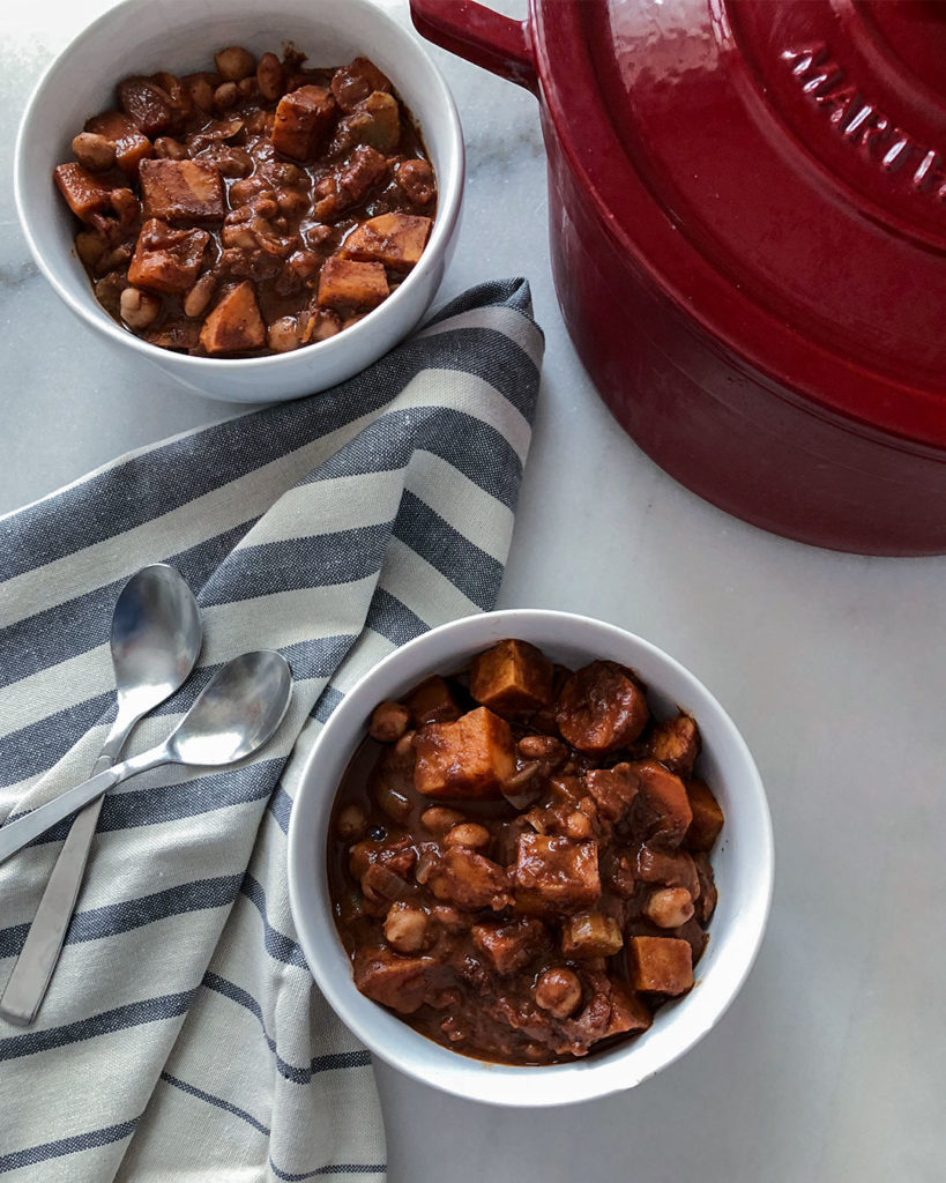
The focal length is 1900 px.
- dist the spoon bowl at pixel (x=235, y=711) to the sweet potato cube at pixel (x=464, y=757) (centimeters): 9.2
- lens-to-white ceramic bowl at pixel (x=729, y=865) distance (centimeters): 59.0
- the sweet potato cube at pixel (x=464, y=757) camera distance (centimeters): 57.8
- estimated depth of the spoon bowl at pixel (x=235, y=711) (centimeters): 62.8
